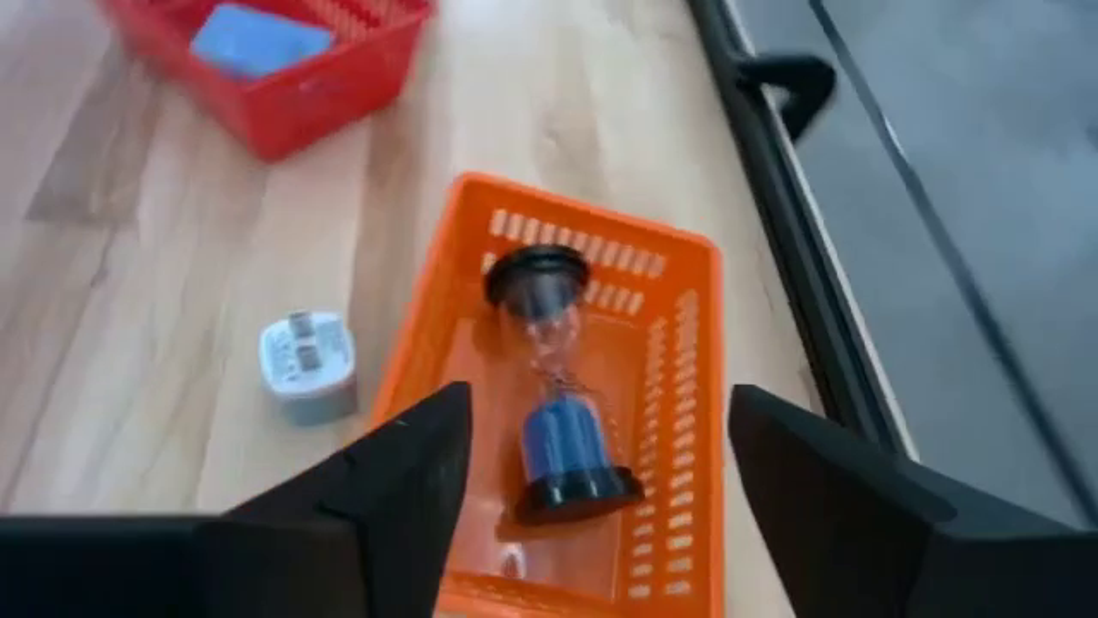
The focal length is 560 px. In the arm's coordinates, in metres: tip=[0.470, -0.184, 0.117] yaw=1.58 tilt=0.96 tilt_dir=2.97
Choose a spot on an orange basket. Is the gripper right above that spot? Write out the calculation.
Orange basket: pixel (630, 563)
Spot straight below the gripper: (496, 535)
Offset right in the picture: about 0.049 m
Offset up in the picture: about -0.008 m
Picture right, in the arm's axes = (cos(yaw), sin(yaw)) = (cos(1.58), sin(1.58)) = (-0.009, 1.000)
Picture up, in the arm's axes = (-sin(yaw), cos(yaw)) = (-1.000, -0.009)
Move = offset right * picture right + offset up * picture up = 0.049 * (-0.009, 1.000) + (-0.008) * (-1.000, -0.009) = (0.008, 0.049) m
Goal = tip + move = (0.470, -0.184) + (0.008, 0.049) = (0.478, -0.135) m
Distance to move = sqrt(0.008^2 + 0.049^2) = 0.050 m
Lined up (within 0.02 m)? 0.050 >= 0.02, so no
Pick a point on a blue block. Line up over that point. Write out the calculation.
Blue block: pixel (249, 42)
Spot straight below the gripper: (496, 535)
Offset right in the picture: about -0.138 m
Offset up in the picture: about 0.207 m
Picture right, in the arm's axes = (cos(yaw), sin(yaw)) = (cos(1.58), sin(1.58)) = (-0.009, 1.000)
Picture up, in the arm's axes = (-sin(yaw), cos(yaw)) = (-1.000, -0.009)
Move = offset right * picture right + offset up * picture up = -0.138 * (-0.009, 1.000) + 0.207 * (-1.000, -0.009) = (-0.206, -0.140) m
Goal = tip + move = (0.470, -0.184) + (-0.206, -0.140) = (0.264, -0.324) m
Distance to move = sqrt((-0.206)^2 + (-0.140)^2) = 0.249 m
Lined up already (within 0.02 m)? 0.249 >= 0.02, so no
